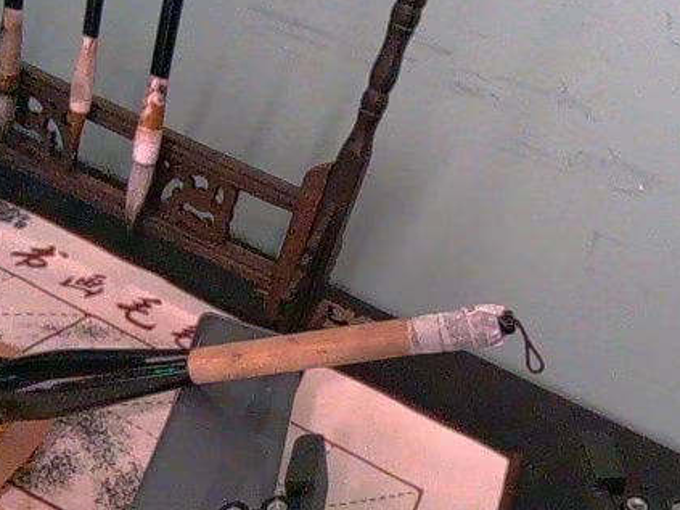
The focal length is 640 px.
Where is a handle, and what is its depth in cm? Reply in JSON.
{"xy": [468, 329], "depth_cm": 21.4}
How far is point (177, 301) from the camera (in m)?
0.373
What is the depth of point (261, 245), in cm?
46.8
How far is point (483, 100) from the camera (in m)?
0.391
